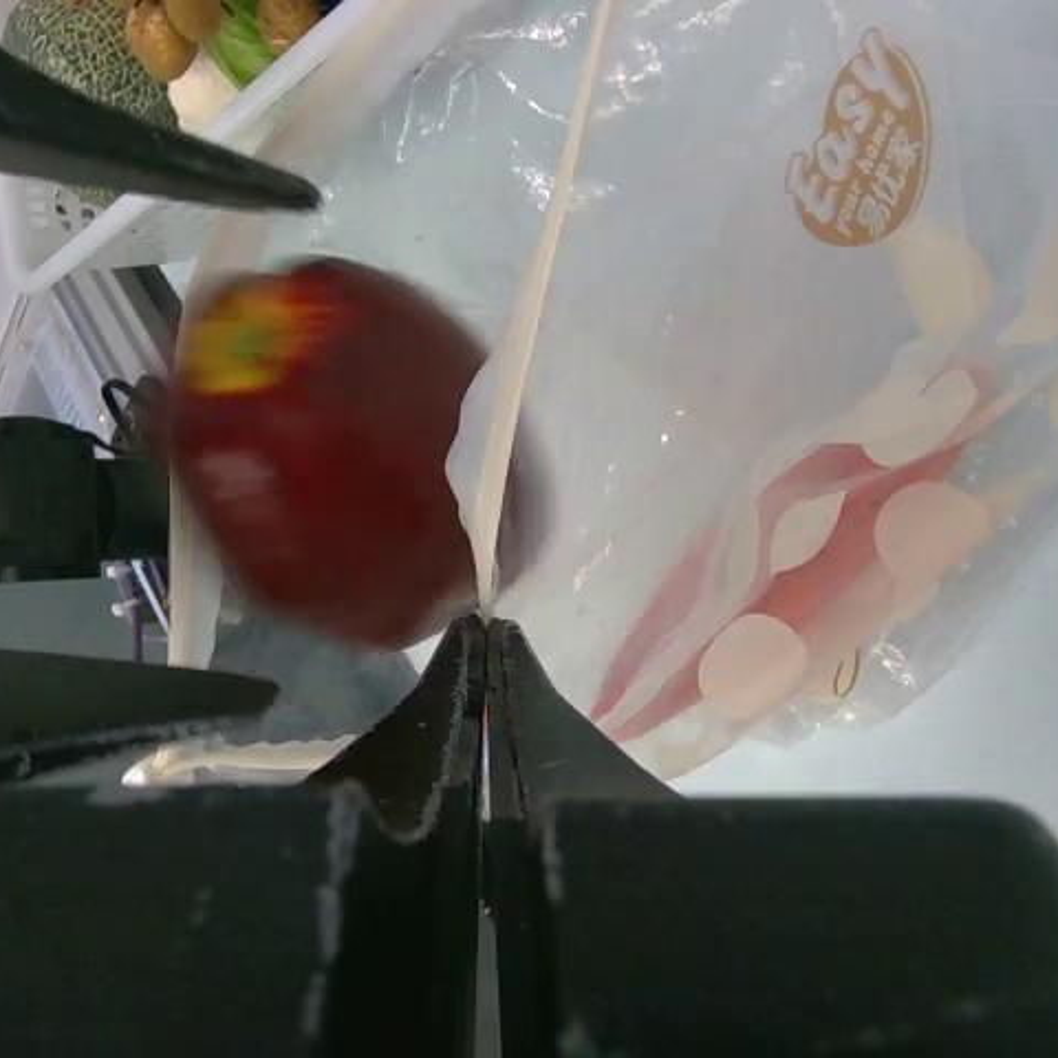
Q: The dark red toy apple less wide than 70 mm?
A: yep
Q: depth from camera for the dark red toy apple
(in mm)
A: 151
